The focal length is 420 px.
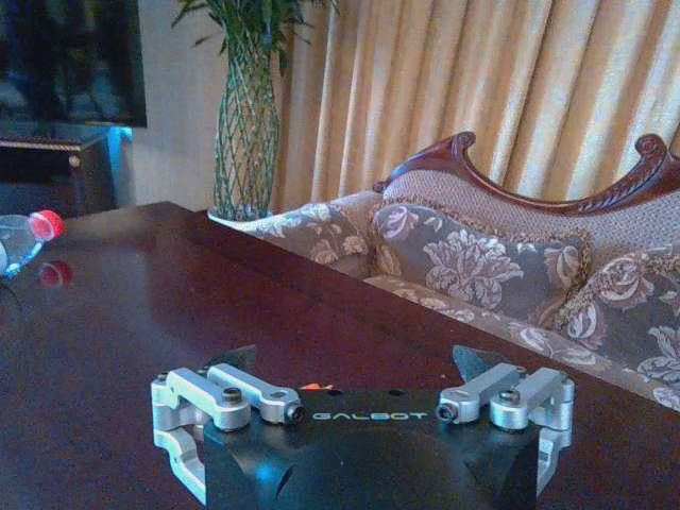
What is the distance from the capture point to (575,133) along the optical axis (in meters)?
1.773

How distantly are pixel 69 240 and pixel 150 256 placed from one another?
12.4cm

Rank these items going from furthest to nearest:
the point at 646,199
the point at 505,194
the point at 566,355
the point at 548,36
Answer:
the point at 548,36 > the point at 505,194 > the point at 646,199 > the point at 566,355

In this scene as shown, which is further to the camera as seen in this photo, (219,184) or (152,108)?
(152,108)

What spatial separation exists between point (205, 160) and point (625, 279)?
2476 millimetres

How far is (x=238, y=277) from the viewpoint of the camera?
0.487 m

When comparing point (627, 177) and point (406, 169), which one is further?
point (406, 169)

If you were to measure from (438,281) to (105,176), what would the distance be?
6.613ft

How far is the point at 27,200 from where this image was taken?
2.012 m

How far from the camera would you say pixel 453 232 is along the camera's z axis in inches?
54.02

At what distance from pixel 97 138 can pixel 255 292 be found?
224.2cm

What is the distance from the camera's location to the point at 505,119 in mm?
1894

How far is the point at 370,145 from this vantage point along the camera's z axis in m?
2.340

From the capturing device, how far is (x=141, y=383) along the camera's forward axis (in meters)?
0.318

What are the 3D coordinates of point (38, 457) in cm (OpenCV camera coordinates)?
(-18.3, 12.4, 25.4)

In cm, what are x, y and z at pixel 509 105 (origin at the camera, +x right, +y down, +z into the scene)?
(78.3, -68.6, 186.6)

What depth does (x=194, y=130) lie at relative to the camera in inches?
104.68

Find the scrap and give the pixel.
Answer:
(310,390)
